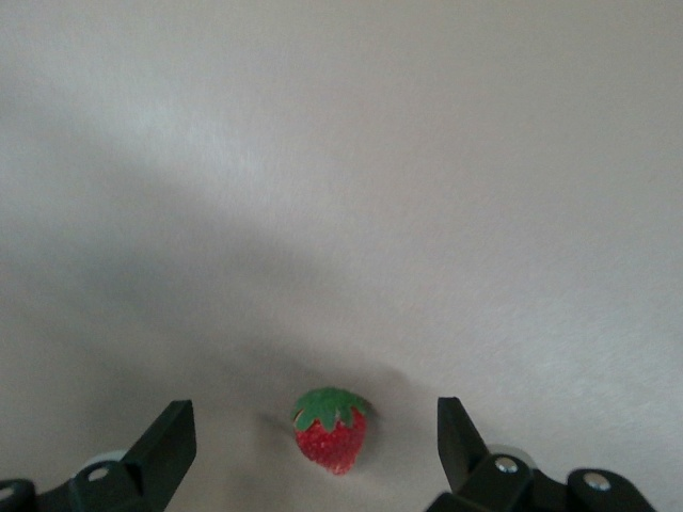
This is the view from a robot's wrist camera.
distance between the surface at (482, 188) and the surface at (657, 132) = 9 centimeters
the surface at (360, 225) z distance from camera = 20 centimeters
the surface at (102, 160) z-depth = 21 centimeters
measured depth of the surface at (482, 188) = 20 centimeters
